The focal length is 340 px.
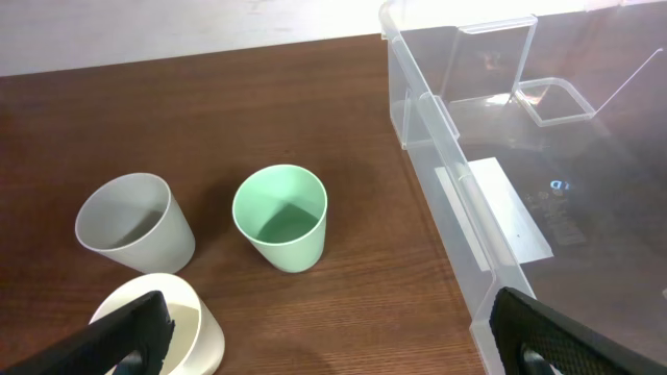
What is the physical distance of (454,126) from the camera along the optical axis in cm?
42.1

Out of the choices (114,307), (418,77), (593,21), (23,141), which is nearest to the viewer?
(114,307)

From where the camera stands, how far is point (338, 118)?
44.6 cm

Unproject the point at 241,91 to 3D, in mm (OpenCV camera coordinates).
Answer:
(-135, -142, 492)

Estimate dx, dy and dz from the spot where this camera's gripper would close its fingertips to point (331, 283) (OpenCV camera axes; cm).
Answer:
(-0.1, 5.5, 22.1)

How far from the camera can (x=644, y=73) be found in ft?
1.149

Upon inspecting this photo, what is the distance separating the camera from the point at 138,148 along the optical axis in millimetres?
439

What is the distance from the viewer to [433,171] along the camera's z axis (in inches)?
12.02

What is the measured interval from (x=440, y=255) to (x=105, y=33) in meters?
0.581

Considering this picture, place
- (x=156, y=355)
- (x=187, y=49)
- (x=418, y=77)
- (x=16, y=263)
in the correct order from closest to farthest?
(x=156, y=355)
(x=418, y=77)
(x=16, y=263)
(x=187, y=49)

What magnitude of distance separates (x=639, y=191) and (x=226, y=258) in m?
0.432

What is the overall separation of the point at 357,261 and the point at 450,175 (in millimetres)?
138

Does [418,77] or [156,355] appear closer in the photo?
[156,355]

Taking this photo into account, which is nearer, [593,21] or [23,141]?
[593,21]

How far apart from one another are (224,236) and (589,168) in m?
0.403

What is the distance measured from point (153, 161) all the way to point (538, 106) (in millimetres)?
493

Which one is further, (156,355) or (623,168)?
(623,168)

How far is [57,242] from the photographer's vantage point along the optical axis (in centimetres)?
36.3

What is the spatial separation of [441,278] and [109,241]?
0.995 feet

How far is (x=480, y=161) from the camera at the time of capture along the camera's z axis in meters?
0.385

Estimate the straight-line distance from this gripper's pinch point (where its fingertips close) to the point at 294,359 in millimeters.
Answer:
218

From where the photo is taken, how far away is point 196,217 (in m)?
0.371

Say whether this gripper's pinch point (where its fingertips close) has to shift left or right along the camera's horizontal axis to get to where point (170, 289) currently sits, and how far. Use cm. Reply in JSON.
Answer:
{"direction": "left", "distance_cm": 11.9}

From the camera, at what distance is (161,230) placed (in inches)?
10.67

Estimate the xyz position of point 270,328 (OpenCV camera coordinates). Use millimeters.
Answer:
(-56, 123, 297)

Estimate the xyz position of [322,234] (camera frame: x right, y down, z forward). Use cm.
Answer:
(-1.0, 4.0, 28.9)

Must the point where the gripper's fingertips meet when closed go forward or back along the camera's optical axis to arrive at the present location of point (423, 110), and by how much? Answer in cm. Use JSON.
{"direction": "forward", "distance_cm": 16.3}
